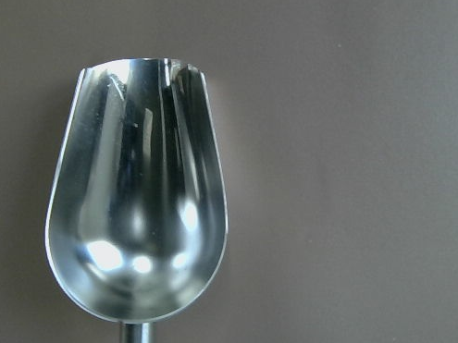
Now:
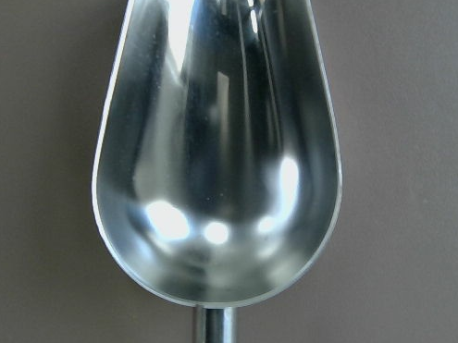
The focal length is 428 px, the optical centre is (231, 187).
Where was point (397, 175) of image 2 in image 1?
[288, 220]
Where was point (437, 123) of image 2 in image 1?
[317, 180]
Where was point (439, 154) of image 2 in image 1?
[320, 204]
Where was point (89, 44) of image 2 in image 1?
[51, 116]
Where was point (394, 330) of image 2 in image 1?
[289, 342]
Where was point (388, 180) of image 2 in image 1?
[281, 224]
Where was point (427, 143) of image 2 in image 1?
[311, 196]
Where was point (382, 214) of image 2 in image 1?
[277, 250]
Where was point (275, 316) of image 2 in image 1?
[195, 330]
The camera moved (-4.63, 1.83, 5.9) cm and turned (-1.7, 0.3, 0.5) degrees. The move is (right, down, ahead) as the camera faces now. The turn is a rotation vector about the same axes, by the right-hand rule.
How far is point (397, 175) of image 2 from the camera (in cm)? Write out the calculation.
Same point in image 1: (288, 220)
Lens distortion: small
With the camera's turn undone = (288, 220) rotated by (1.7, -0.3, -0.5) degrees = (286, 207)
Shift in x = 286 - 397 = -111 px
Pixels from centre = 286 - 231 = 55 px
Depth = (focal length * move right - pixels from centre * move ahead) / shift = (428 * (-4.63) - 55 * 5.9) / (-111) = (-1981.64 - 324.5) / (-111) = -2306.14 / (-111) = 20.8 cm
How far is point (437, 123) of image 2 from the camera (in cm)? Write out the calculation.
Same point in image 1: (317, 180)
Lens distortion: small
With the camera's turn undone = (317, 180) rotated by (1.7, -0.3, -0.5) degrees = (315, 167)
Shift in x = 315 - 437 = -122 px
Pixels from centre = 315 - 231 = 84 px
Depth = (focal length * move right - pixels from centre * move ahead) / shift = (428 * (-4.63) - 84 * 5.9) / (-122) = (-1981.64 - 495.6) / (-122) = -2477.24 / (-122) = 20.3 cm
